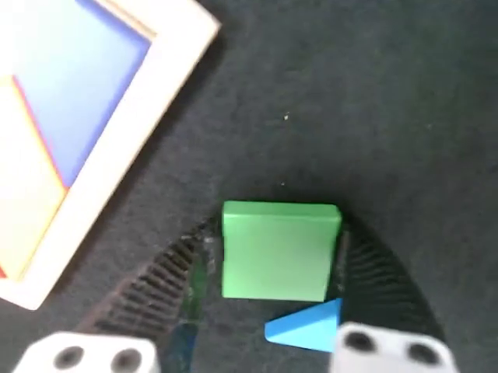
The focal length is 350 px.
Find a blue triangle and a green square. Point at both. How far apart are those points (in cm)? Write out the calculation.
Blue triangle: at (310, 329), depth ≈ 13.1 cm
Green square: at (278, 244), depth ≈ 11.1 cm
Gap in the image plane ≈ 3.7 cm
Depth gap = 13.1 − 11.1 = 2.0 cm
Total distance = √(gap in the image plane² + depth gap²) = √(3.7² + 2.0²) = 4.2 cm
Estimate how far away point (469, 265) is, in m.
0.123
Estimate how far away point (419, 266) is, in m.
0.124
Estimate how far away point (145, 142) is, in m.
0.106
